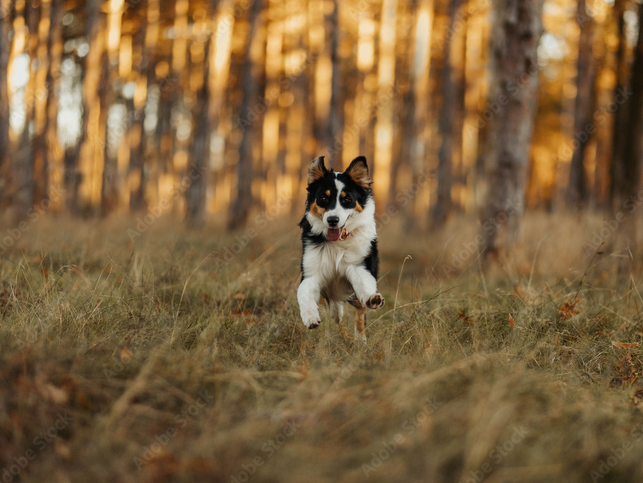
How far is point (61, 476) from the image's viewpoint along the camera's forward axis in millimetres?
2017

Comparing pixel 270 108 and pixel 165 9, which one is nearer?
pixel 165 9

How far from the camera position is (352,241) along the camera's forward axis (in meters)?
4.38

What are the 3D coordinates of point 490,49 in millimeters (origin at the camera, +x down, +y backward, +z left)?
(-2779, -7498, -2451)

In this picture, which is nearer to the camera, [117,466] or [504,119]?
[117,466]

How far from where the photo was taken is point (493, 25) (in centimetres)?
736

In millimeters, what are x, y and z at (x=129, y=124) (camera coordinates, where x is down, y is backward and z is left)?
(-4688, -20591, 7677)

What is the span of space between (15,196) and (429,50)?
10838 mm

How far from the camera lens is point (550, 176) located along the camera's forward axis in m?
30.9

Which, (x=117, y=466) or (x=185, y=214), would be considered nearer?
(x=117, y=466)

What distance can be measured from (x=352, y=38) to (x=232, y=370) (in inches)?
811

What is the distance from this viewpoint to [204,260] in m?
5.10

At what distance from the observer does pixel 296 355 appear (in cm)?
364

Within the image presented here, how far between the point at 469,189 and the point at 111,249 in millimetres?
23313

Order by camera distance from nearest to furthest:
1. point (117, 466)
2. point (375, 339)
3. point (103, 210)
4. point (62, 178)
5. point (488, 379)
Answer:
point (117, 466) < point (488, 379) < point (375, 339) < point (62, 178) < point (103, 210)

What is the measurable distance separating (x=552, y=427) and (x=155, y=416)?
1.90m

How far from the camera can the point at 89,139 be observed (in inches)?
532

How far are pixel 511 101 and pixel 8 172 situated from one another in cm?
789

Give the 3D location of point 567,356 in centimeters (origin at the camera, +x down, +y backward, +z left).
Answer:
(85, -386, -183)

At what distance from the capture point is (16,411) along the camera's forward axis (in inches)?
93.9

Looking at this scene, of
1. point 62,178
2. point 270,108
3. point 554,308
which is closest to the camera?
point 554,308

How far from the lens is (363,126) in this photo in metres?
24.8

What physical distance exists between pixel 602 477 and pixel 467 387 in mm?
727
